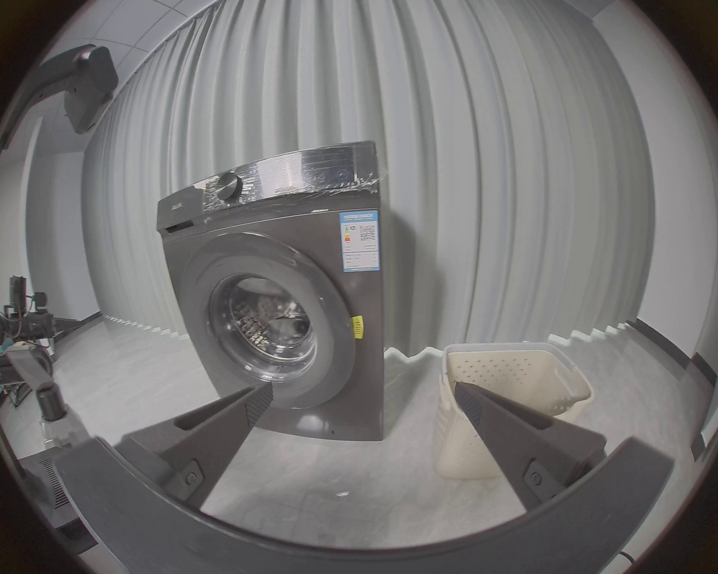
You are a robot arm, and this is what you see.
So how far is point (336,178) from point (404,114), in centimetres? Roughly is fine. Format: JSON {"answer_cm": 65}
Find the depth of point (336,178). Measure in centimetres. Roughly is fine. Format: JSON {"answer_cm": 31}
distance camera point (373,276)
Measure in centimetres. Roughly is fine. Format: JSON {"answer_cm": 37}
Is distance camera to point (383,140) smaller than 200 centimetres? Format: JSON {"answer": true}
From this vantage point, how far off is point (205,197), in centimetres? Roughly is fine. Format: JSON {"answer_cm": 34}
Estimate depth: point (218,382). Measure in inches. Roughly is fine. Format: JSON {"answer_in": 21}
